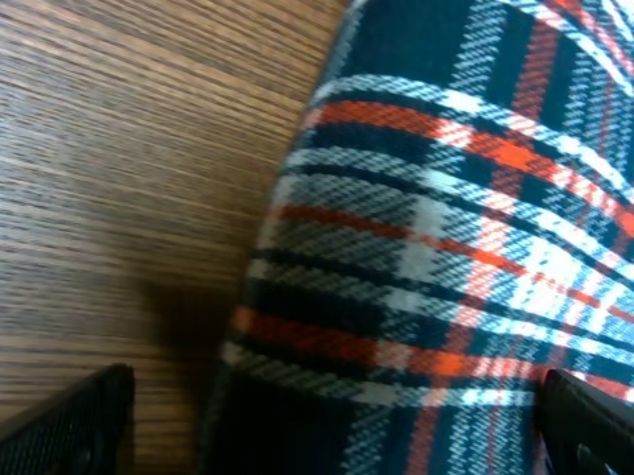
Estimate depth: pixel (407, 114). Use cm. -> ~7.8cm
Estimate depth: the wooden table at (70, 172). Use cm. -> ~9.8cm
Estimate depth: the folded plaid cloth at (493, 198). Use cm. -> ~7.9cm
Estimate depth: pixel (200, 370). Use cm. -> ~11.0cm
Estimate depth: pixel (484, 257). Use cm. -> ~7.8cm
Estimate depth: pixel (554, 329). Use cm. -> ~9.1cm
